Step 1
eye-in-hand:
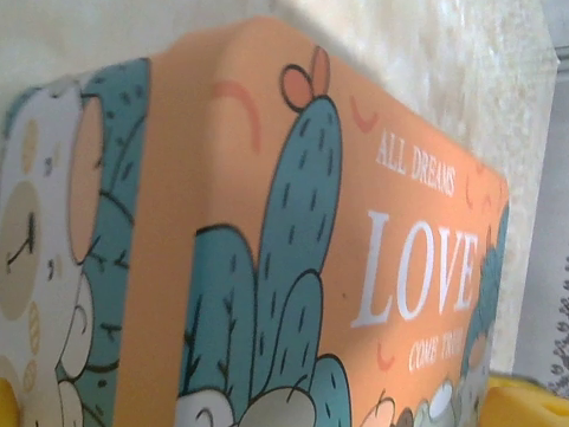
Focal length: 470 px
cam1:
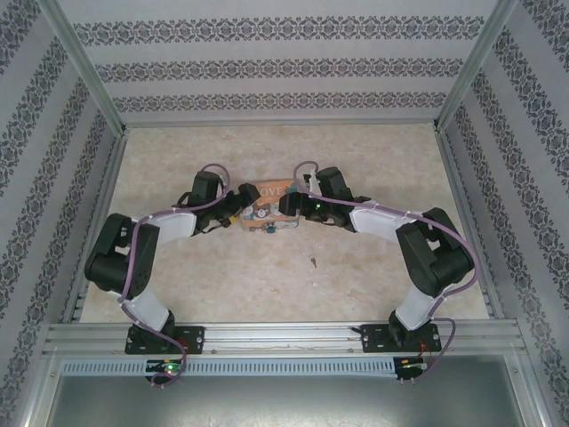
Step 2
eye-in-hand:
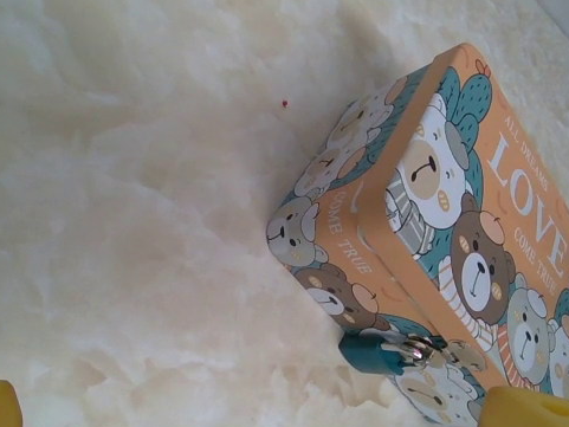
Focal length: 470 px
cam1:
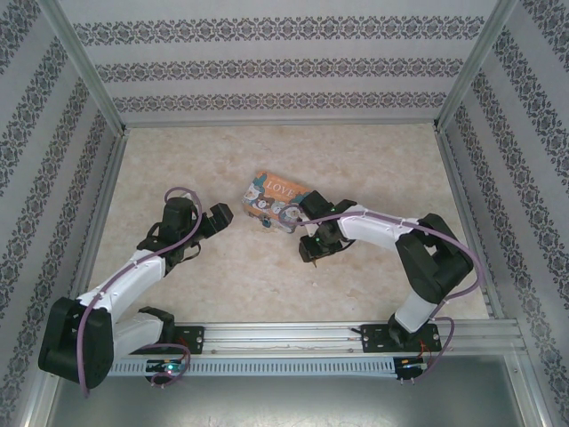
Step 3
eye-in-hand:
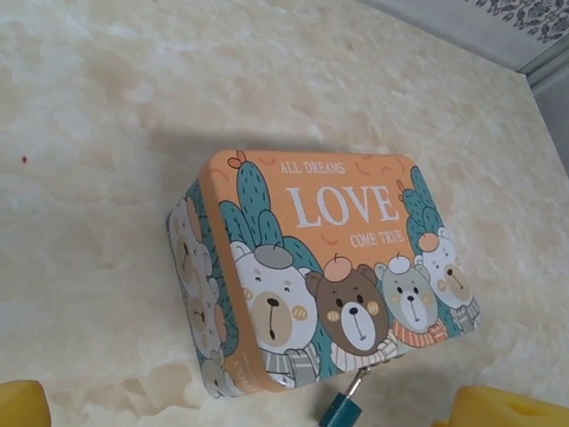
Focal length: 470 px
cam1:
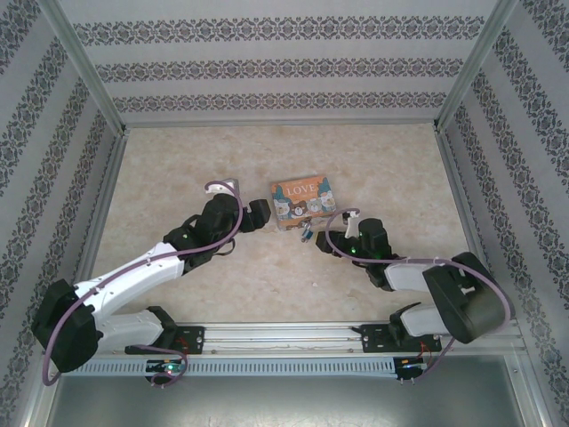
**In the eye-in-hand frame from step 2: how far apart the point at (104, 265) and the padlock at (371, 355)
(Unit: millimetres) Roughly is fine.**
approx. 136 millimetres

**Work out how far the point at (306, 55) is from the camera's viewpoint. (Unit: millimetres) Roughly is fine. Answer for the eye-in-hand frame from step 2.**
approx. 273 millimetres

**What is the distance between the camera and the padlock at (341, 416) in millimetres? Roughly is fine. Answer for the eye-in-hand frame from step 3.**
approx. 286 millimetres

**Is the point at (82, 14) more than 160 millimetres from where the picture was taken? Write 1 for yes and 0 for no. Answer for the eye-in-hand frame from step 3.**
1

